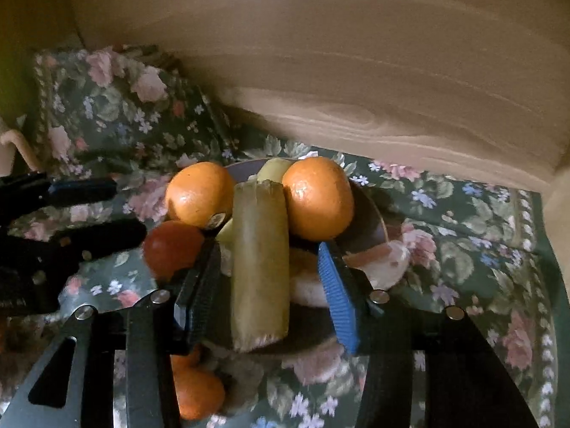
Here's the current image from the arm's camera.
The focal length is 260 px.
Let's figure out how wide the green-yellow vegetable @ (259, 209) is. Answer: 0.034 m.
